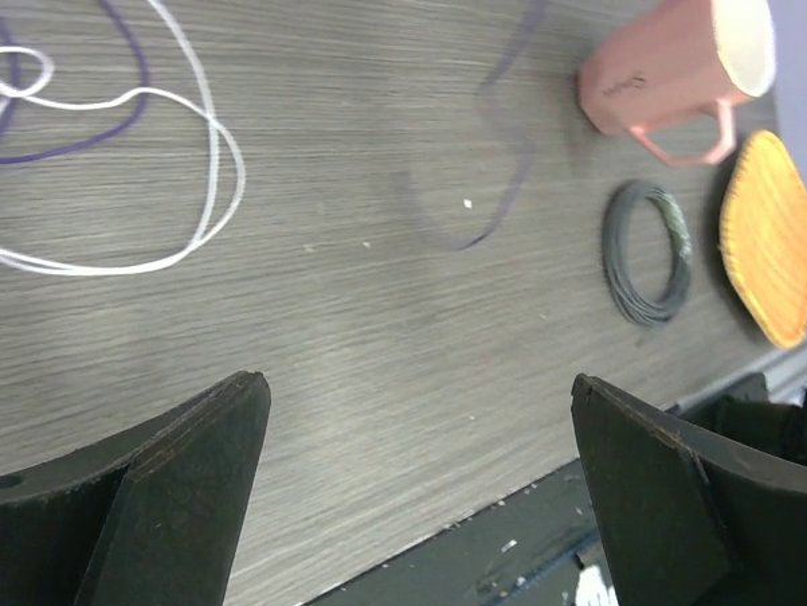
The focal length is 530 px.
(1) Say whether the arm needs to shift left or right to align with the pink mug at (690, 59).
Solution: Right
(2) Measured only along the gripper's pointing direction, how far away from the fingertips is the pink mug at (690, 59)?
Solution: 9.8 inches
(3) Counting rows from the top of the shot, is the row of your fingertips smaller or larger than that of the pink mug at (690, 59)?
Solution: Larger
